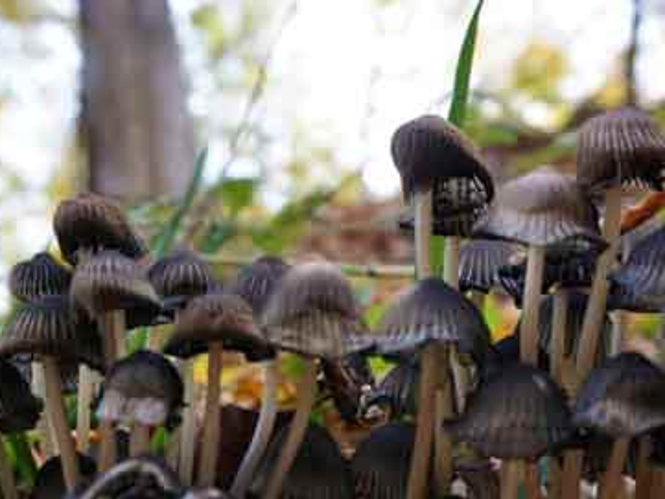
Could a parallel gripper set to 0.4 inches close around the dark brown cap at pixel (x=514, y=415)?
No
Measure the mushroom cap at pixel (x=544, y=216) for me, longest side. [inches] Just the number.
0.8
